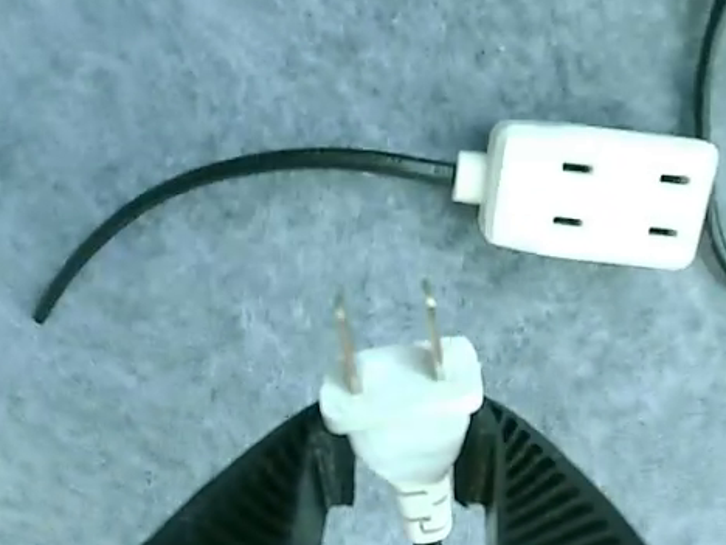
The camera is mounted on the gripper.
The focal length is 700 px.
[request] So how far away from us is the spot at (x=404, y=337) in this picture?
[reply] That's 0.194 meters.
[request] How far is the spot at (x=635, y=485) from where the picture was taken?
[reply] Its depth is about 0.207 meters.
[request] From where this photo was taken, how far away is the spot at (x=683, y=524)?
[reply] Estimated at 0.211 meters.
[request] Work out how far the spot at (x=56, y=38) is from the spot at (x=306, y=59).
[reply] Best guess: 0.056 meters.
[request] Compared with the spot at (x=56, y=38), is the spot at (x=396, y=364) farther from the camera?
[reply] no
